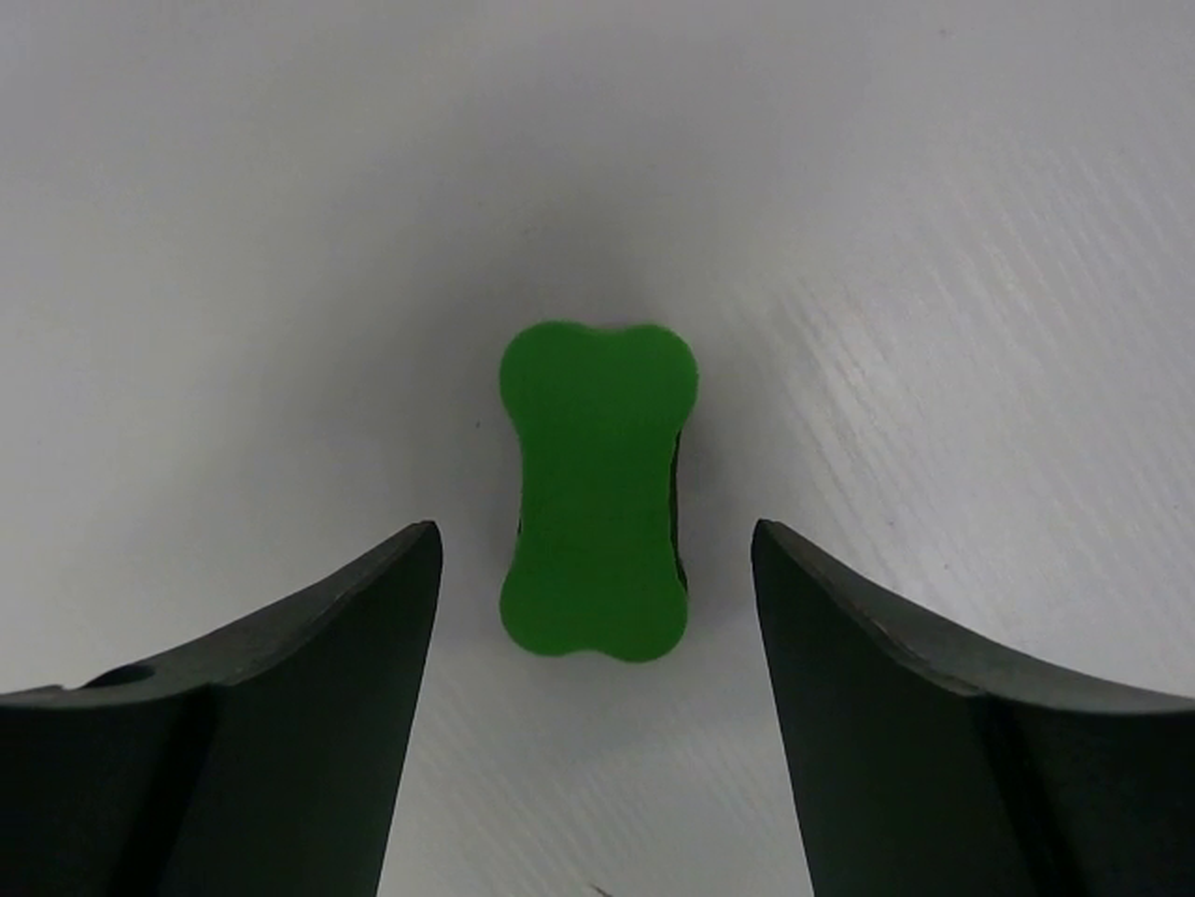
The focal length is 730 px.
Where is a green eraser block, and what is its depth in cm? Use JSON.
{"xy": [600, 400], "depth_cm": 15.0}
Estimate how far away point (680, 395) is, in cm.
15.0
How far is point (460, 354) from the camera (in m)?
0.169
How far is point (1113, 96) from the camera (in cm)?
14.8
